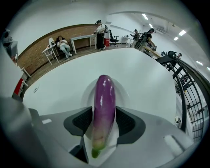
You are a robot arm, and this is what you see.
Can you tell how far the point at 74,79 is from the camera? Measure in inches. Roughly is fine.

6 in

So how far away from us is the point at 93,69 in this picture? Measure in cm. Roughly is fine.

20 cm

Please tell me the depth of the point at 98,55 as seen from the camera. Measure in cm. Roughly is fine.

28 cm

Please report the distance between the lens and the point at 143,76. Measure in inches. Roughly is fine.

8 in

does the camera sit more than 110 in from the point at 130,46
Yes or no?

yes

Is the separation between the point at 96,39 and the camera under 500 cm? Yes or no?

yes

